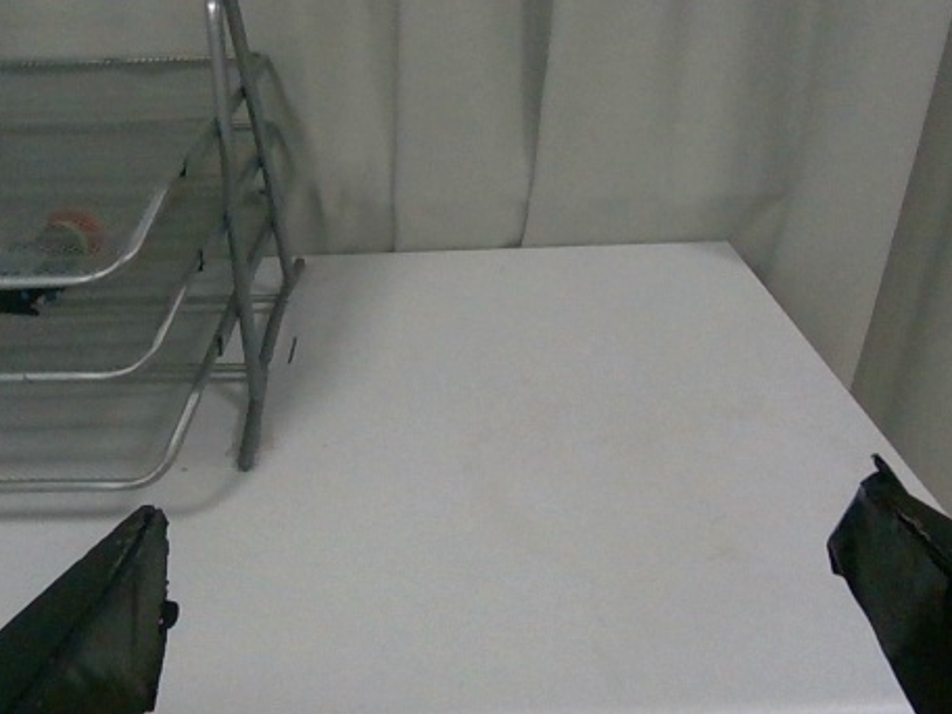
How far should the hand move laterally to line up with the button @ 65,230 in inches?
7.7 left
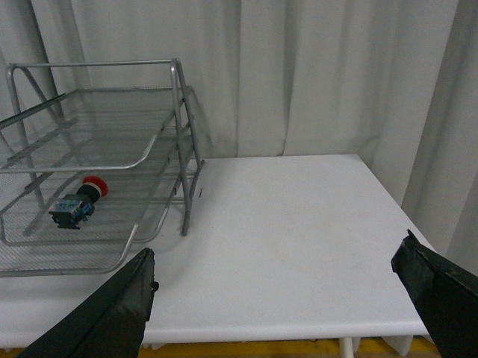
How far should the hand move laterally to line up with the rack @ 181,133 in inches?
4.2 left
